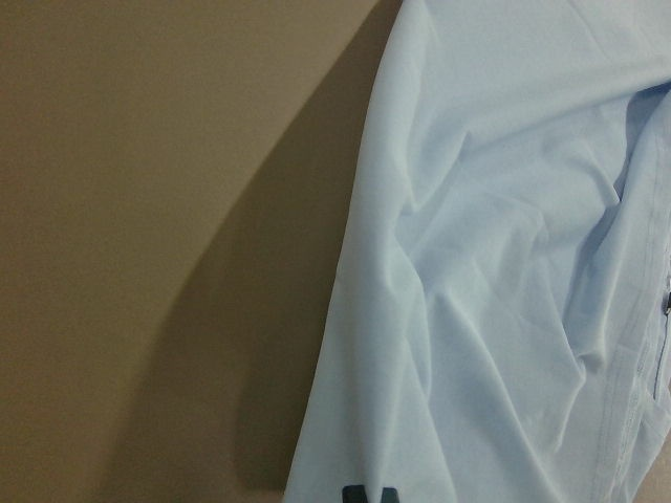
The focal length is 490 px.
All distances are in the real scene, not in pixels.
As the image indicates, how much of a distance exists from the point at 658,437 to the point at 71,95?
1.455ft

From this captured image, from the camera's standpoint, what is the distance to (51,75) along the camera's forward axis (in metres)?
0.17

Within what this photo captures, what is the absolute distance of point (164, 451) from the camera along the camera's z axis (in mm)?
187

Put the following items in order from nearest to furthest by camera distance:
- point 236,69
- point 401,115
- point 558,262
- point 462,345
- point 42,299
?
1. point 42,299
2. point 236,69
3. point 401,115
4. point 462,345
5. point 558,262

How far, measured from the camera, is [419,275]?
0.25 metres

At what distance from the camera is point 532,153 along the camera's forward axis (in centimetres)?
30.3

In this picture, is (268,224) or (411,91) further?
(411,91)

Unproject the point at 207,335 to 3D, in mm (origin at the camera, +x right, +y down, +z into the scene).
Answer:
(-52, 33, 197)

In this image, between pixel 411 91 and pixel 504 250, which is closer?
pixel 411 91

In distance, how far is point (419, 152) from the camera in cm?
25.5

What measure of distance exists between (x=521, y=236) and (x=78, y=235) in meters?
0.24

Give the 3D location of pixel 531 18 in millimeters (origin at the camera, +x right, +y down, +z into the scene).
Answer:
(124, -150, 308)

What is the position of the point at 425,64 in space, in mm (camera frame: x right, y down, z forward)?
(48, -102, 261)

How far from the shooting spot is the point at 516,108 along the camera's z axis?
291 mm

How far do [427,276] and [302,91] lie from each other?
111mm

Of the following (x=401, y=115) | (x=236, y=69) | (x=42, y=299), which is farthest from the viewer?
(x=401, y=115)

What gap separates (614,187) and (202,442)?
0.32 meters

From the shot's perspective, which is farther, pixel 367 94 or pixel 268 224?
pixel 367 94

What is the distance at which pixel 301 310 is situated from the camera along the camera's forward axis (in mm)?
220

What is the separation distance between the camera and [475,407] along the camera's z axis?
0.27 m

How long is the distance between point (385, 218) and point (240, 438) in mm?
110

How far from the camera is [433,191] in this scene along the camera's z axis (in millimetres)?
261

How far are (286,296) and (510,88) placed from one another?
18.7 cm
